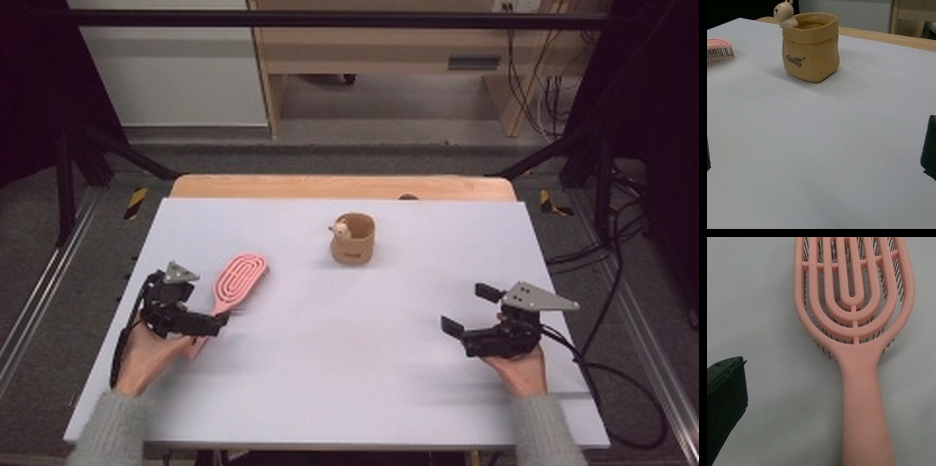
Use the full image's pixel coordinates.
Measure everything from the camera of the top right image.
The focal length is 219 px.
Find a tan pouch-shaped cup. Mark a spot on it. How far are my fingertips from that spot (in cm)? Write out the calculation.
Where the fingertips would meet: pixel (812, 120), depth ≈ 11.2 cm
Tan pouch-shaped cup: pixel (811, 47), depth ≈ 27.8 cm
Forward = object depth − fingertip depth = 27.8 − 11.2 = 16.6 cm
Right of the fingertips ≈ 1.2 cm
Down from the fingertips ≈ -8.4 cm
Total distance = √(forward² + right² + down²) = √(16.6² + 1.2² + (-8.4)²) = 18.6 cm
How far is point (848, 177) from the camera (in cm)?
18.4
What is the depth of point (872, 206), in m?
0.161
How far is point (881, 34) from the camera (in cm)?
46.9
